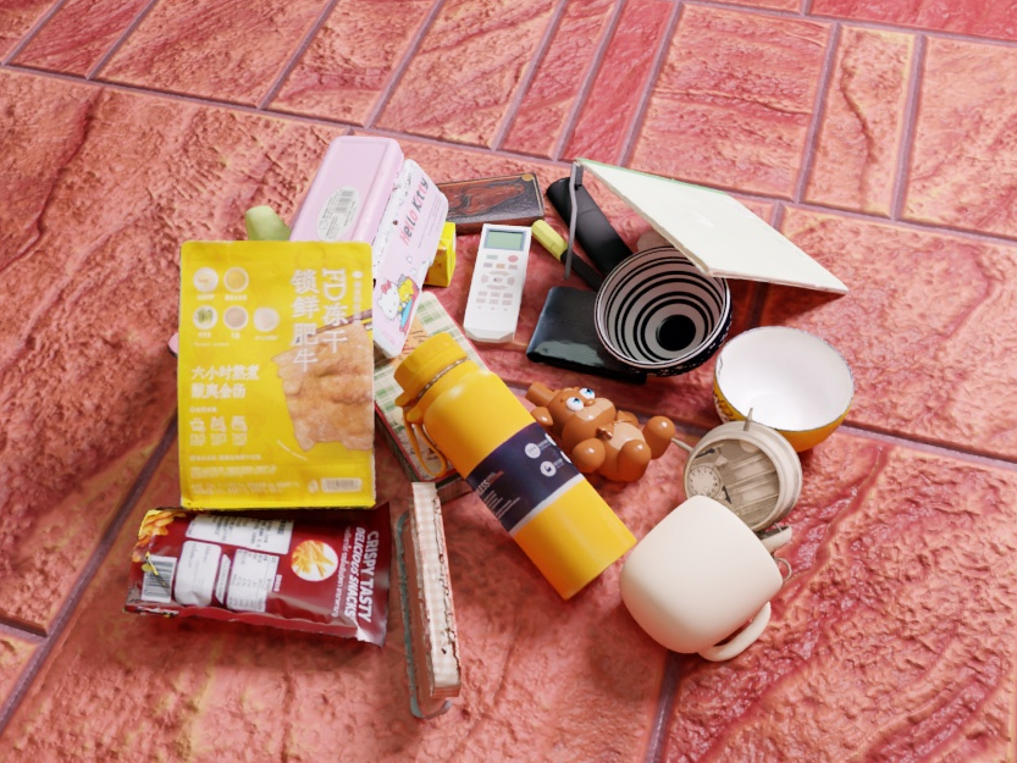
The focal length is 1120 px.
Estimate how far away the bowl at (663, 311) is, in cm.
101.3
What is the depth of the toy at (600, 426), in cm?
97.7
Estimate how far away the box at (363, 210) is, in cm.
103.1
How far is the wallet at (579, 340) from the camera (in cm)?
107.0
